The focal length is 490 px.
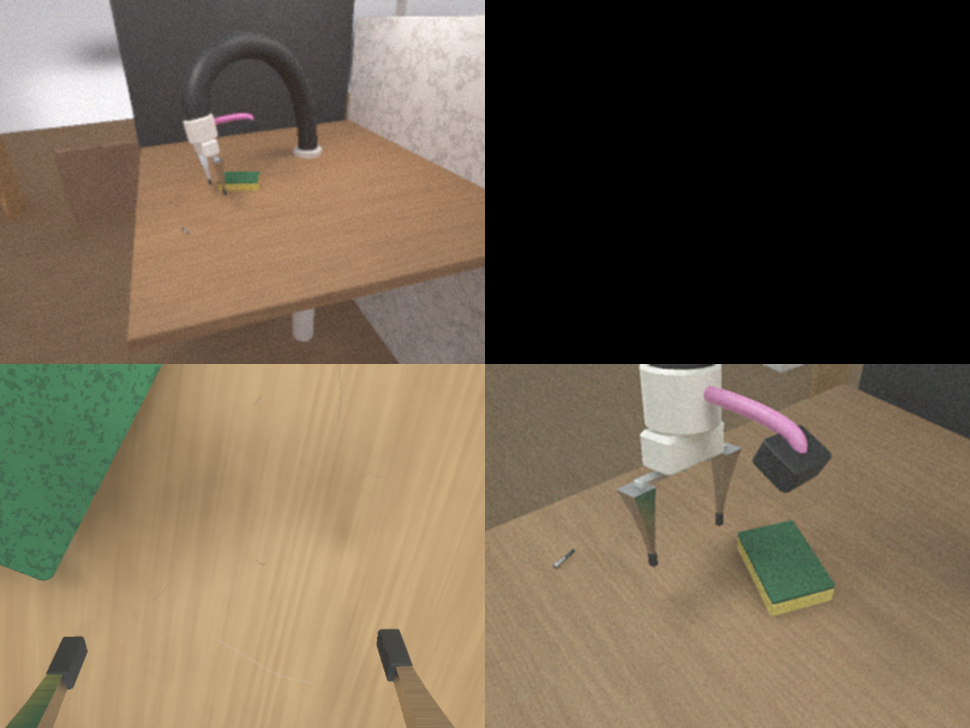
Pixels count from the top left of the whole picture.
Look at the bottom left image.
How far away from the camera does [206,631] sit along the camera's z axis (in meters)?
0.21

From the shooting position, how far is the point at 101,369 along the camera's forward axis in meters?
0.14

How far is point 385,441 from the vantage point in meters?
0.19

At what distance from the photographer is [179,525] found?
0.624 feet

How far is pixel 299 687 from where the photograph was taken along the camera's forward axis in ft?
0.77

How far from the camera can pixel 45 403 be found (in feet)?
0.46

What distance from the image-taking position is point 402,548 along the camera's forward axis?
209 mm

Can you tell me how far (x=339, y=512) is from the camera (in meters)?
0.20

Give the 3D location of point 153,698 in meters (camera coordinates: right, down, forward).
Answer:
(-0.039, 0.067, 0.225)
